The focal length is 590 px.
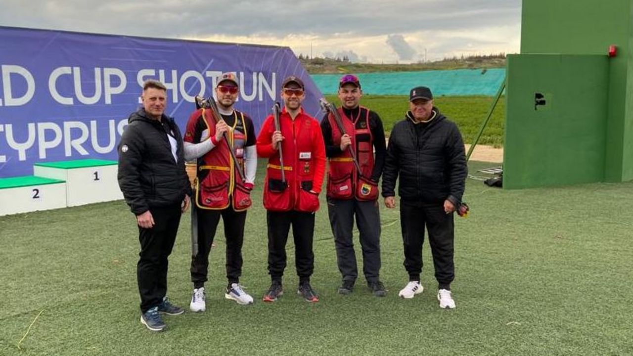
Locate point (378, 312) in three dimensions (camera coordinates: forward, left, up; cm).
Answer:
(405, -43, -93)

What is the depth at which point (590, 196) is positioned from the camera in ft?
28.0

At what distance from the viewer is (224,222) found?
4137 millimetres

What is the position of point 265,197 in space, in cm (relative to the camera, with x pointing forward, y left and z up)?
(416, 36, -14)

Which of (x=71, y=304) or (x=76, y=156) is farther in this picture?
(x=76, y=156)

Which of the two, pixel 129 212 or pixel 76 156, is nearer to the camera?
pixel 129 212

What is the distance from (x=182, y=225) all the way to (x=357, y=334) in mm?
3662

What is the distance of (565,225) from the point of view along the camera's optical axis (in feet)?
22.2

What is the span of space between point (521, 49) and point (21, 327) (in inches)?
373

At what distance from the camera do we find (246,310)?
4.08 metres

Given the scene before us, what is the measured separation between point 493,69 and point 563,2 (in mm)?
39807

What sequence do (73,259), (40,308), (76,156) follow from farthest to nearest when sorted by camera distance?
1. (76,156)
2. (73,259)
3. (40,308)

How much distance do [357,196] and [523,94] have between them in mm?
6007

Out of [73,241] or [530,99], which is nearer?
[73,241]

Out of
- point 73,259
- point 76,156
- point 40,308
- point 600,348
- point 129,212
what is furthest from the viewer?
point 76,156

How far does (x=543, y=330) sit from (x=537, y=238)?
2.64m

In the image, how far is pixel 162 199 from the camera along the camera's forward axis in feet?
11.9

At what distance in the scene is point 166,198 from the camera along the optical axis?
3641 millimetres

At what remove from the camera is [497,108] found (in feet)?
100.0

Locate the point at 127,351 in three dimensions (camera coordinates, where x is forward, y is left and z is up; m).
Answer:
(3.40, 1.09, -1.00)

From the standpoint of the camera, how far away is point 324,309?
4.12 m

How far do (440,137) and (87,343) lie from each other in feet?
8.61

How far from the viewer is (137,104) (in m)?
9.95
